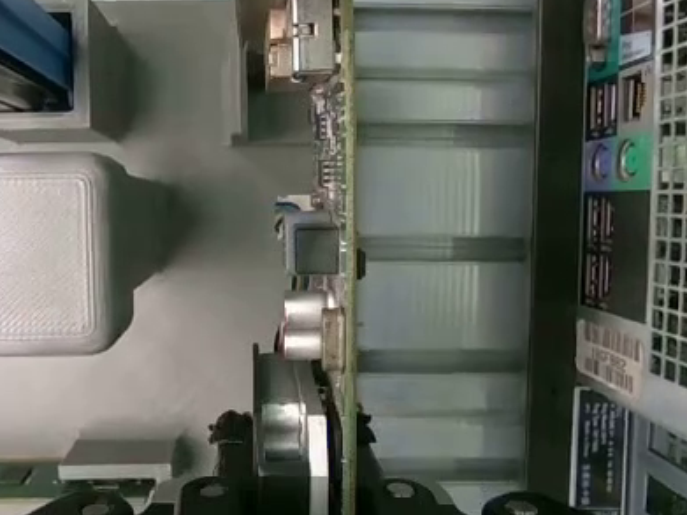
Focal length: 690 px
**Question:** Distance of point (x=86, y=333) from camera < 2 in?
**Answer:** no

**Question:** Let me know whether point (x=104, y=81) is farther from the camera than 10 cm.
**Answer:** yes

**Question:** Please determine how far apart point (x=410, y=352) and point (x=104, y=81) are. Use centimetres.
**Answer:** Roughly 13.8 cm in a straight line.

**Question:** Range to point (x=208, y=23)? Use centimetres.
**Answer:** Depth: 22.8 cm.

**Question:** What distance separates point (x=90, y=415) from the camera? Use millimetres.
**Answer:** About 234 mm.

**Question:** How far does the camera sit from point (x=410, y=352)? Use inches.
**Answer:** Roughly 9.9 in.

